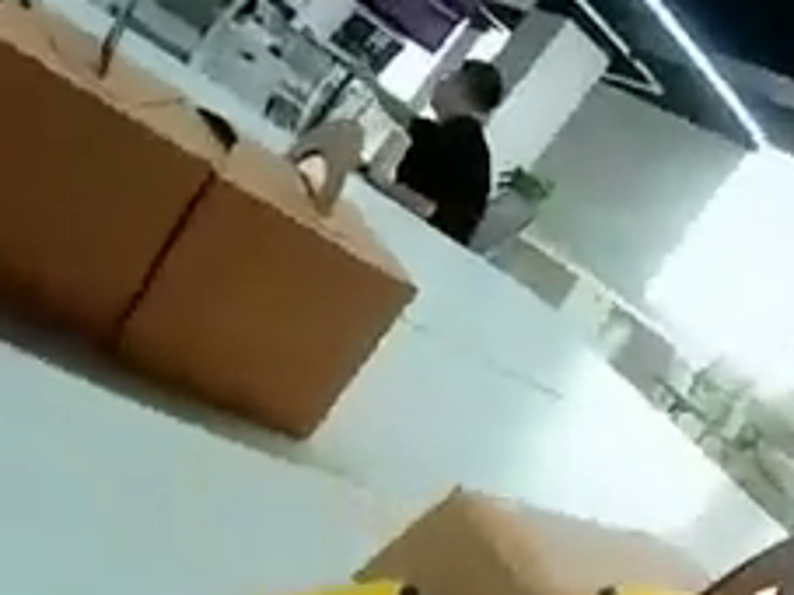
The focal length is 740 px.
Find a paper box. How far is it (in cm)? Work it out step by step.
Location: (274, 295)
Edges: (213, 401), (338, 193)
Apparent size = √((338 - 213)² + (401 - 193)²) = 243 px
Real size ≈ 9.5 cm
Depth = focal length · real size / apparent size = 740 · 9.5 / 243 = 28.9 cm
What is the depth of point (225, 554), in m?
0.198
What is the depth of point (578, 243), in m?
5.587
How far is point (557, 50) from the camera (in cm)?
562.3
